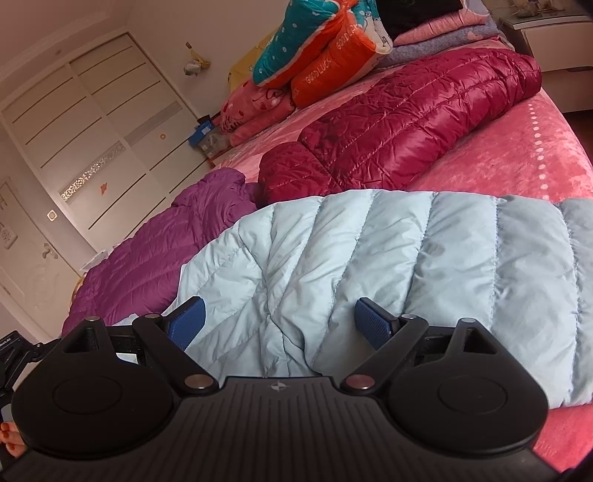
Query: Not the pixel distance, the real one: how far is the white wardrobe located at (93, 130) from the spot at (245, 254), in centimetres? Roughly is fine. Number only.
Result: 241
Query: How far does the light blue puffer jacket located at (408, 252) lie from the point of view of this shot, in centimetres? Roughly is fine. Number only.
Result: 14
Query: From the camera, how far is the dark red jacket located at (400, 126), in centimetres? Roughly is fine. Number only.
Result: 25
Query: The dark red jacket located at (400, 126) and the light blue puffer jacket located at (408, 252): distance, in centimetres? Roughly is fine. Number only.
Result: 17
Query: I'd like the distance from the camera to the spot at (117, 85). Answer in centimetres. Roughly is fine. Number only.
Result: 184
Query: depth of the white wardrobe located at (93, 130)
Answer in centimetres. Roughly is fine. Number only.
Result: 175
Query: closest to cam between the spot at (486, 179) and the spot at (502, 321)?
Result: spot at (502, 321)
